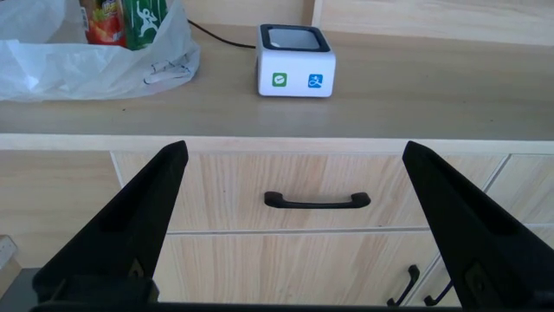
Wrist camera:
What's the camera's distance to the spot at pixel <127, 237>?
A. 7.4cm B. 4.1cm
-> A. 7.4cm
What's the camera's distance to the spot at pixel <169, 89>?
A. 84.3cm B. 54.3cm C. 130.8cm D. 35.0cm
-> D. 35.0cm
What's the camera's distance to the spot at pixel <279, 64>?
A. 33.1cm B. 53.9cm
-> A. 33.1cm
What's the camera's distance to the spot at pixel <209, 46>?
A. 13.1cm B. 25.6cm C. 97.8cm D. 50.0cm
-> D. 50.0cm
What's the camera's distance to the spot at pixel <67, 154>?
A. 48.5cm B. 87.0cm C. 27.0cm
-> C. 27.0cm
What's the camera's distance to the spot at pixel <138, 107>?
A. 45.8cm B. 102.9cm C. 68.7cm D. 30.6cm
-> D. 30.6cm
